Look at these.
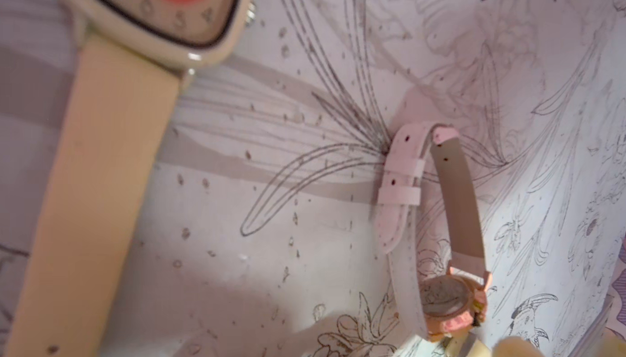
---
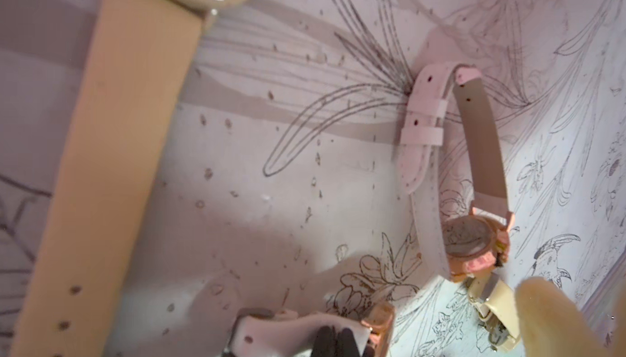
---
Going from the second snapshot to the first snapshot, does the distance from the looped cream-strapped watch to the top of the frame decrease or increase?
increase
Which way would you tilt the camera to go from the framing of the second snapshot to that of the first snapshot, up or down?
up
